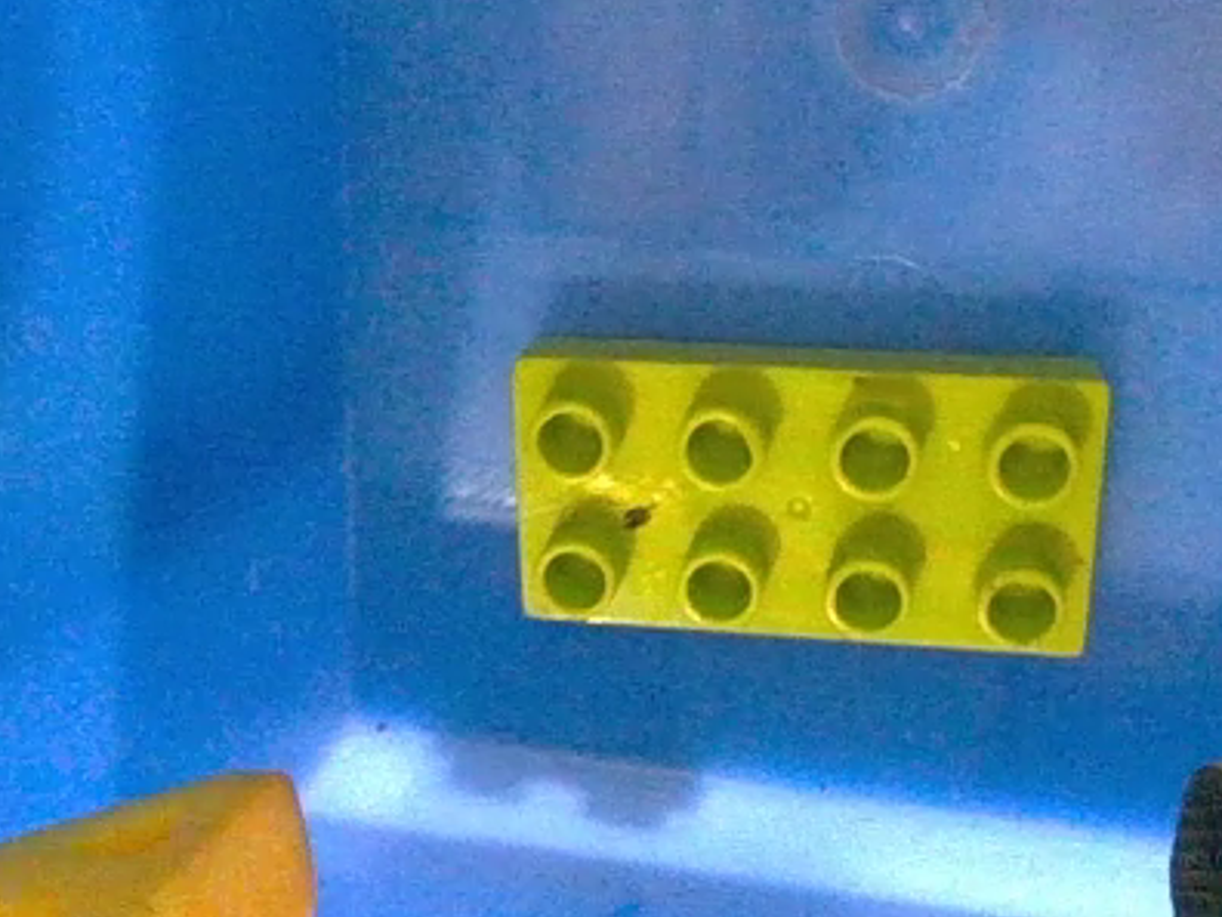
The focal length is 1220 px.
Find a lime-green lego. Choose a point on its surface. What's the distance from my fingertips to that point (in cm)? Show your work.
Where the fingertips would meet: at (742, 835), depth ≈ 9.3 cm
Lime-green lego: at (893, 498), depth ≈ 13.1 cm
Ahead = object depth - fingertip depth = 13.1 - 9.3 = 3.8 cm
Right of the fingertips ≈ 1.7 cm
Down from the fingertips ≈ -2.2 cm
Distance = √(ahead² + right² + down²) = √(3.8² + 1.7² + (-2.2)²) = 4.7 cm
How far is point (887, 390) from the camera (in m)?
0.128
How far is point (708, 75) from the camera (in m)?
0.131
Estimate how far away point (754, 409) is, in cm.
13.0
